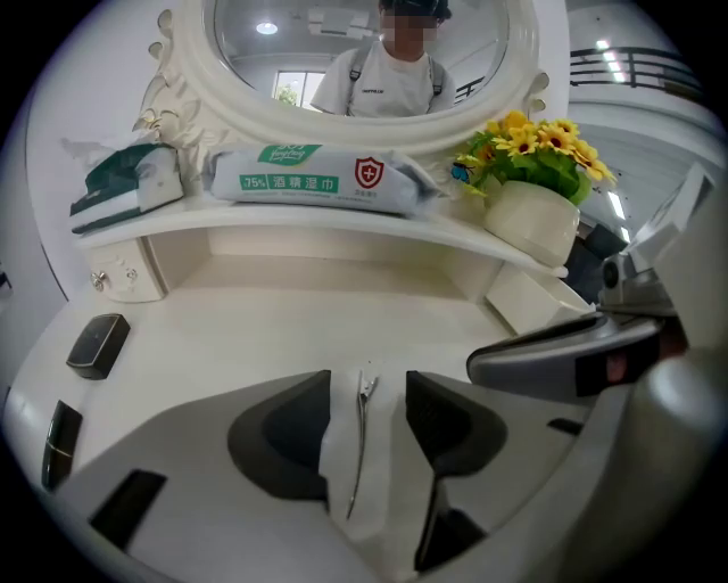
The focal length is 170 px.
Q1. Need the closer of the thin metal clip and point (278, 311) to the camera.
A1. the thin metal clip

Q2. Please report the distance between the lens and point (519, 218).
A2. 0.148 meters

